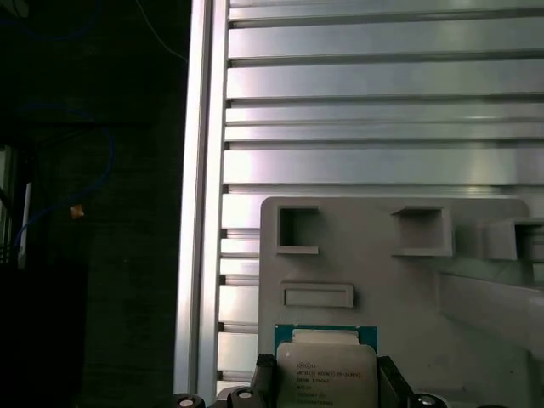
Operator: I want the depth gap: how far behind the grey fixture plate at pixel (x=476, y=341) is pixel (x=139, y=135)? Answer in centimetres. Tell me briefly.
Robot: 96.6 cm behind.
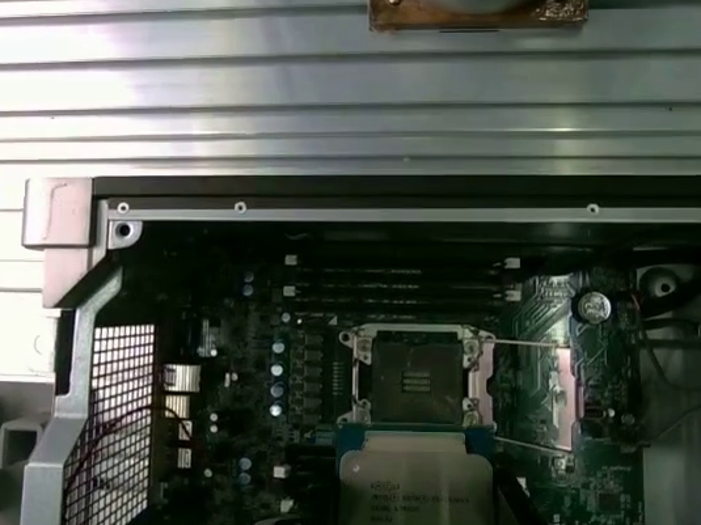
Operator: I want the depth gap: how far behind the cpu at pixel (x=417, y=502) is pixel (x=22, y=324)? Answer in centimetres. Tell me briefly.
Robot: 25.2 cm behind.
